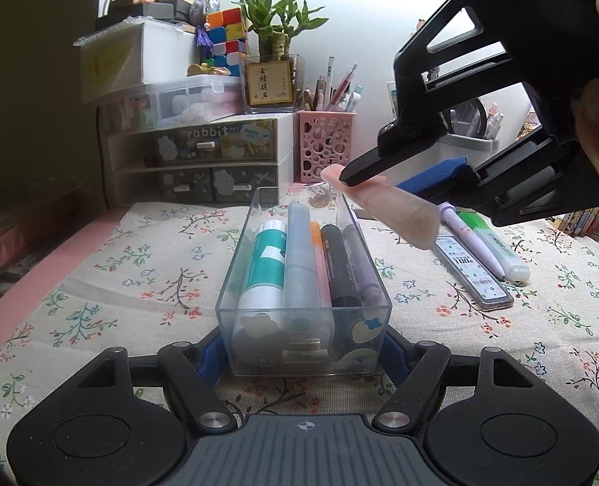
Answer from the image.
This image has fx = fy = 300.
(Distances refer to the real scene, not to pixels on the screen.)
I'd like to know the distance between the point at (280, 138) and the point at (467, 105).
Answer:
22.2 centimeters or so.
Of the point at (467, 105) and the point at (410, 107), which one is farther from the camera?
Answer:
The point at (467, 105), by depth.
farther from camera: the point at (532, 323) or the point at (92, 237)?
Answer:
The point at (92, 237) is the more distant one.
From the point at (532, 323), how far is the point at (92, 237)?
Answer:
Roughly 40.6 centimeters in a straight line.
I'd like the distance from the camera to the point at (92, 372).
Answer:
It's roughly 6.9 centimeters from the lens.
